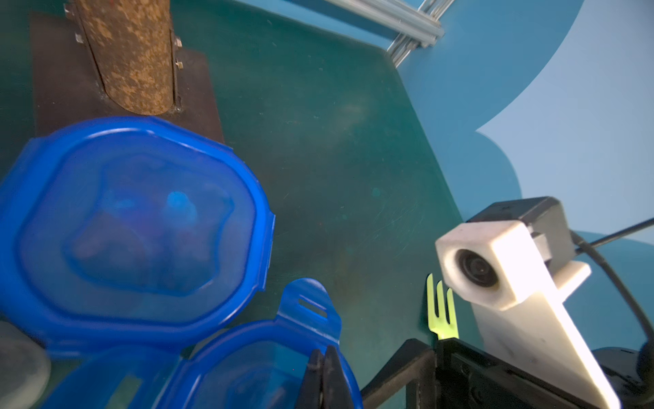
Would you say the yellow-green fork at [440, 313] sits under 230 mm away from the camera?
No.
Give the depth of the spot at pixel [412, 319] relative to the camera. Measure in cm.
Estimated at 32.9 cm.
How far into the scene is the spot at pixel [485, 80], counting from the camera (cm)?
It's roughly 43.8 cm from the lens.
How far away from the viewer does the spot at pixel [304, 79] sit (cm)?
Estimated at 34.9 cm.
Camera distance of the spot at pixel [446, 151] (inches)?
It's 19.9 in away.
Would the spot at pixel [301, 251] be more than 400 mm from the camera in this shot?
No.
